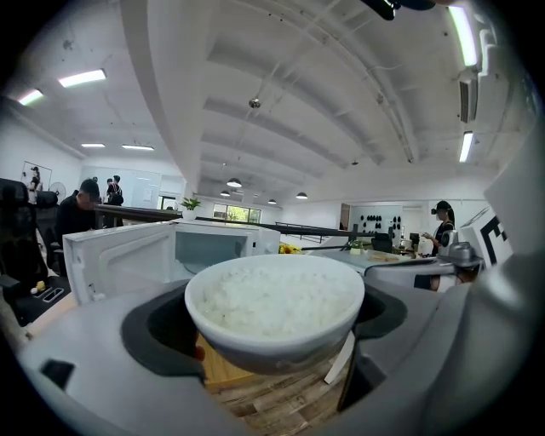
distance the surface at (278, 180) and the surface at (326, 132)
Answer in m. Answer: 3.339 m
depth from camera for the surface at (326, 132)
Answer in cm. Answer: 306.2 cm
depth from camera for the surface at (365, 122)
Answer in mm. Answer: 2297 mm
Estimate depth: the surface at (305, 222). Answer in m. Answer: 6.129 m
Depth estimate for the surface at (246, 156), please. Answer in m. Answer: 4.446 m
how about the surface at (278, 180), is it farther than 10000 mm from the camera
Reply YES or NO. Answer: NO
